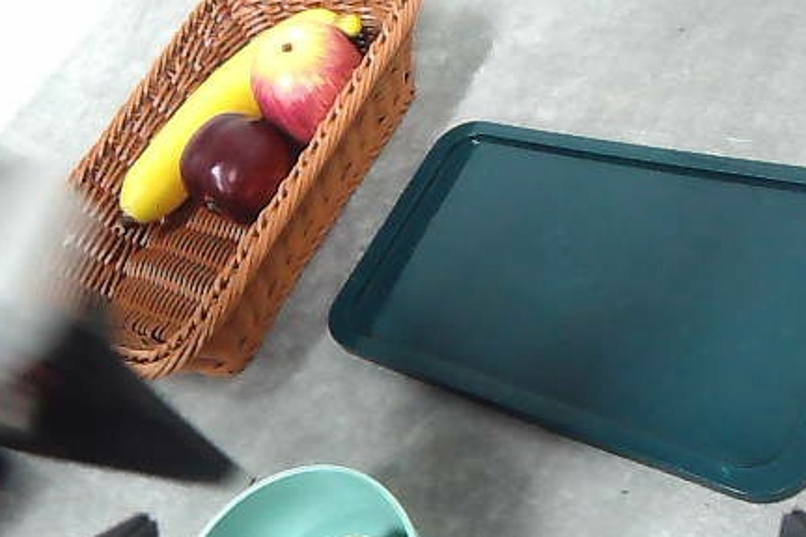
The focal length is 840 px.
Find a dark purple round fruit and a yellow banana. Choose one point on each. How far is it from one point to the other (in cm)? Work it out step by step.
Dark purple round fruit: pixel (237, 163), depth ≈ 49.2 cm
Yellow banana: pixel (159, 170), depth ≈ 53.5 cm
Gap across the image ≈ 6.1 cm
Depth gap = 53.5 - 49.2 = 4.3 cm
Total distance = sqrt(gap across the image^2 + depth gap^2) = sqrt(6.1^2 + 4.3^2) = 7.5 cm
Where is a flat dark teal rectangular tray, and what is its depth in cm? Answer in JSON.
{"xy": [642, 295], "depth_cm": 40.4}
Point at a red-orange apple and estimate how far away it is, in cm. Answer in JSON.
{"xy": [306, 75], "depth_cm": 49.4}
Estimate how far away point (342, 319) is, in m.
0.468
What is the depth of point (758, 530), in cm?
33.2
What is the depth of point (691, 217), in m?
0.416
